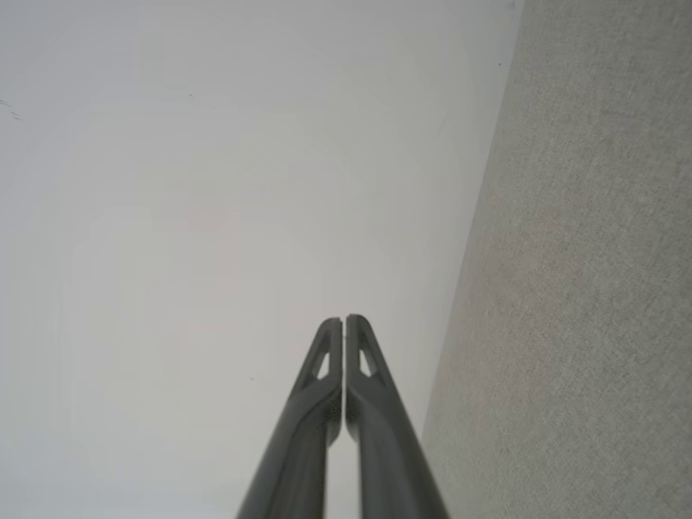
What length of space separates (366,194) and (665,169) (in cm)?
38.7

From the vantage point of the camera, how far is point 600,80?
209mm

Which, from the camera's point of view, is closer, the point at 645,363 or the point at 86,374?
the point at 645,363

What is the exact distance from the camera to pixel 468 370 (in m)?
0.387

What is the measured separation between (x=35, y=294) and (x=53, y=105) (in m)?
0.273

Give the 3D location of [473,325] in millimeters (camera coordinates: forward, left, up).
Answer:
(379, -125, -65)

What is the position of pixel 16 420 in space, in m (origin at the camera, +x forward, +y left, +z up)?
(0.613, 0.558, -0.273)

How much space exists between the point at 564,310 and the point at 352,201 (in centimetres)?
34.6

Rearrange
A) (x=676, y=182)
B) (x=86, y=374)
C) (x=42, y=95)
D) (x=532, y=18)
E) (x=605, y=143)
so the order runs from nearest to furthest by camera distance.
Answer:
(x=676, y=182), (x=605, y=143), (x=532, y=18), (x=42, y=95), (x=86, y=374)

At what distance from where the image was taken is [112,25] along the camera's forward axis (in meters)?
0.429

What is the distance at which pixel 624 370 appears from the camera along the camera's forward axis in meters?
0.181

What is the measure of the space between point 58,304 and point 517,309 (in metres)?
0.613

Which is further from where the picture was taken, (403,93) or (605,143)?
(403,93)

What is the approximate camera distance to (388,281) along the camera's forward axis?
585 mm

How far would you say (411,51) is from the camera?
1.550 feet

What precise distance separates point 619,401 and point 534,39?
263mm

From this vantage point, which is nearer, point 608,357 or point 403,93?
point 608,357

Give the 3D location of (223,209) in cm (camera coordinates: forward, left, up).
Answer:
(52.3, 16.8, 6.9)

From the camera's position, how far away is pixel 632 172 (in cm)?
18.2

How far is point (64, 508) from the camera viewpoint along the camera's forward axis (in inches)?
27.53

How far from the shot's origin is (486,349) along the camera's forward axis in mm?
341

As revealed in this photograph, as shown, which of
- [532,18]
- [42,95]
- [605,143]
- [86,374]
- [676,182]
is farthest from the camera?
[86,374]

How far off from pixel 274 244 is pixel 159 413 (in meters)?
0.369
